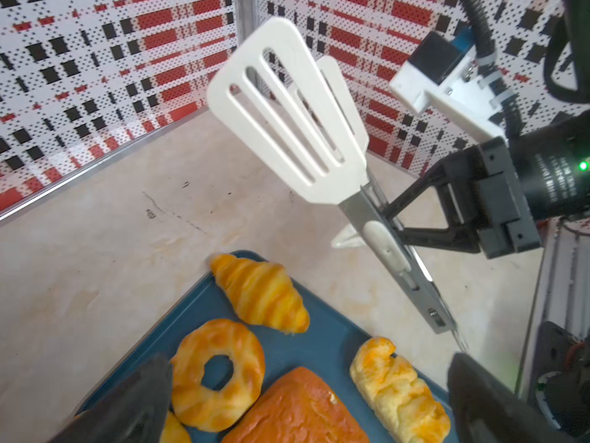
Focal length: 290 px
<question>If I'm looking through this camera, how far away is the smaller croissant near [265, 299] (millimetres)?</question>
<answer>345 millimetres</answer>
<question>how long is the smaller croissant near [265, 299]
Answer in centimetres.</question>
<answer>11.6 centimetres</answer>
